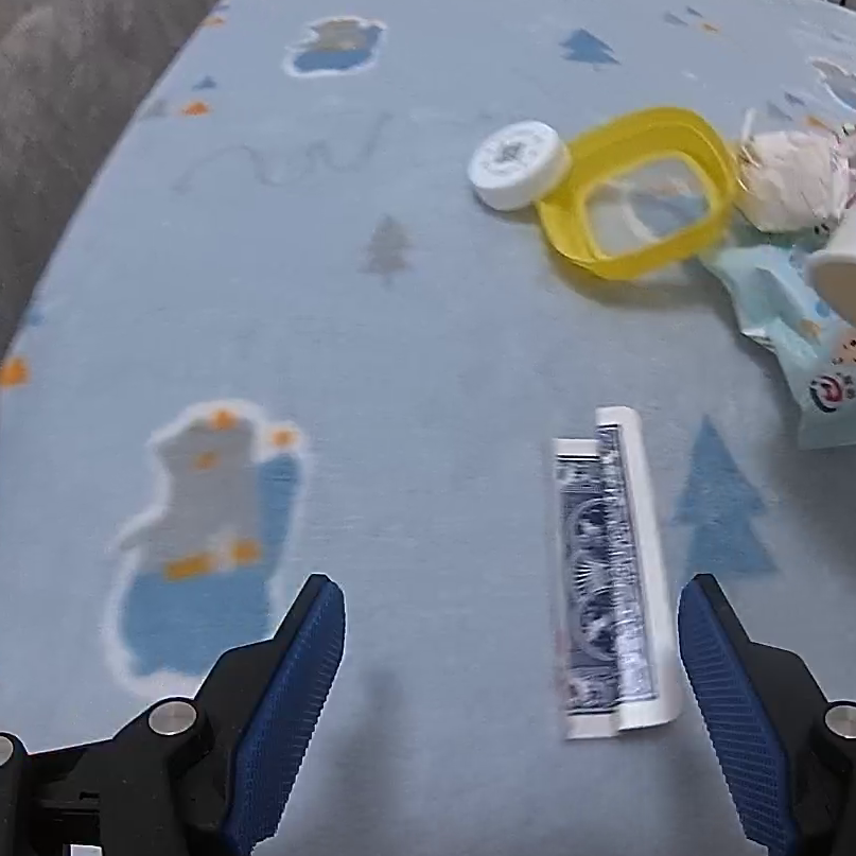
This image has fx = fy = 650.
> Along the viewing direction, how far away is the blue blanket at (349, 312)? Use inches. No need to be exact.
8 in
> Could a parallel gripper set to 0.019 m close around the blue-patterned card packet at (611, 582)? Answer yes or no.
no
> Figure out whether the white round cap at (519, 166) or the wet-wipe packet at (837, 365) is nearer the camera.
the wet-wipe packet
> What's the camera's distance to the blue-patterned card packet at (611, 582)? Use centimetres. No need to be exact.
17 cm
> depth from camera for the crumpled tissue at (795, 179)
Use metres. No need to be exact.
0.19 m
